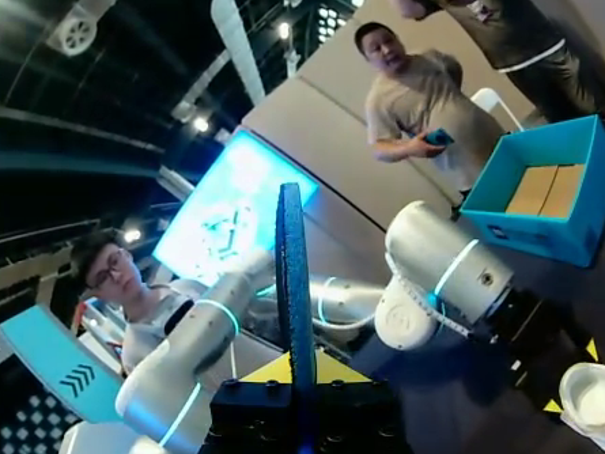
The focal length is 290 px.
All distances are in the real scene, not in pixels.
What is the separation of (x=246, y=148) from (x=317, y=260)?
932 mm

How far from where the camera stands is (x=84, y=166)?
423.9 cm

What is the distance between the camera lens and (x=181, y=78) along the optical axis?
15.152 feet

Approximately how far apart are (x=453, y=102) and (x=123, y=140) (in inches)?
225.33

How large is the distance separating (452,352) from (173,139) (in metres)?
6.460

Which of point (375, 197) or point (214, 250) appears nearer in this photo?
point (214, 250)

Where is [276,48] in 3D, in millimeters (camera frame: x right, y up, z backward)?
(-563, 3881, -5317)

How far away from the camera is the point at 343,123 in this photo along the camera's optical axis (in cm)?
210.6

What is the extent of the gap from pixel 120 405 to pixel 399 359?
70.8cm

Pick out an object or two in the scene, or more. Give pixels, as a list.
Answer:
- insole [291, 306]

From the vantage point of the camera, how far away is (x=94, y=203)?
4952 mm

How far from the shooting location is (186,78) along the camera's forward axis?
470.4cm

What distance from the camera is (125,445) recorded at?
13.92 inches

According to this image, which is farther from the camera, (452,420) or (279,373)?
(452,420)

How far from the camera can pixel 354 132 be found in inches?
83.44

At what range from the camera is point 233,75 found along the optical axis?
5457 millimetres

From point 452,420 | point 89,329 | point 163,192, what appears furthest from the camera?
point 163,192

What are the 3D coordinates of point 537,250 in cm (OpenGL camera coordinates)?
(52.4, -4.2, -47.9)
